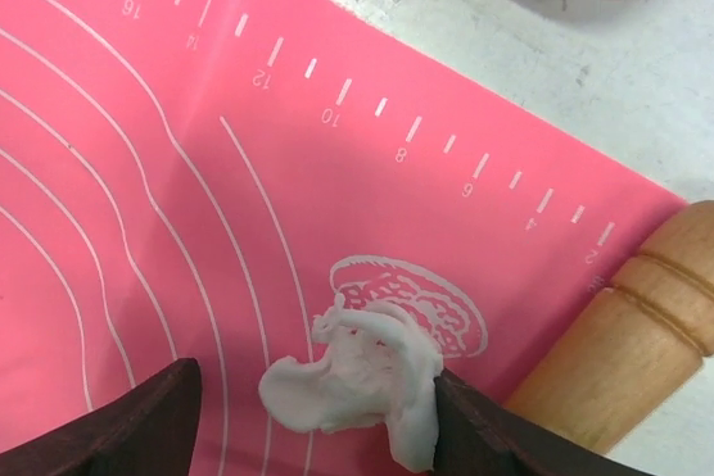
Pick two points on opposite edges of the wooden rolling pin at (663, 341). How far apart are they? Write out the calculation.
Physical size ≈ 2.7 cm
Edge pixels: (609, 287), (695, 373)
Apparent size = √((695 − 609)² + (373 − 287)²) = 122 px
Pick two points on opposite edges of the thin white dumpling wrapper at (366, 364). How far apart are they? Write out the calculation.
Physical size ≈ 3.6 cm
Edge pixels: (344, 429), (388, 301)
Apparent size = √((388 − 344)² + (429 − 301)²) = 135 px
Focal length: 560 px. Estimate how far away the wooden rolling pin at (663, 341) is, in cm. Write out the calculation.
Depth = focal length × physical size / apparent size = 560 × 2.7 / 122 = 12.4 cm
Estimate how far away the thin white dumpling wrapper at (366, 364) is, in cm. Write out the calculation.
Depth = focal length × physical size / apparent size = 560 × 3.6 / 135 = 14.9 cm
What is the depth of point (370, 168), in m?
0.139
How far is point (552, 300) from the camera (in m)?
0.150
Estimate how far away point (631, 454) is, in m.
0.165
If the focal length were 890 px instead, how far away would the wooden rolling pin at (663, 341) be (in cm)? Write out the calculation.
Depth = focal length × physical size / apparent size = 890 × 2.7 / 122 = 19.7 cm
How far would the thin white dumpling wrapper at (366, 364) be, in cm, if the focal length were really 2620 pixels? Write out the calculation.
Depth = focal length × physical size / apparent size = 2620 × 3.6 / 135 = 69.9 cm
